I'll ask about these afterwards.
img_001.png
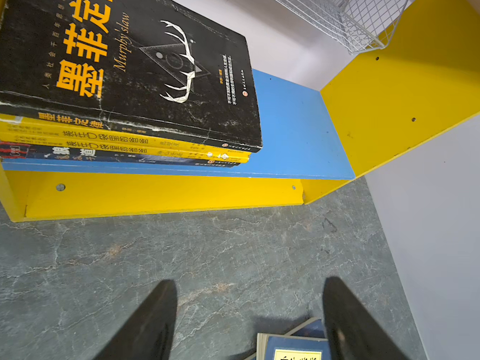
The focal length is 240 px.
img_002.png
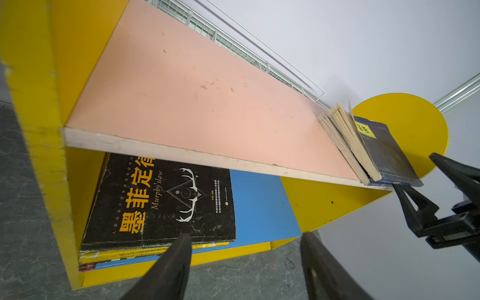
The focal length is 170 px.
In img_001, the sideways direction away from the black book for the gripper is right.
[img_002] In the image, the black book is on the left.
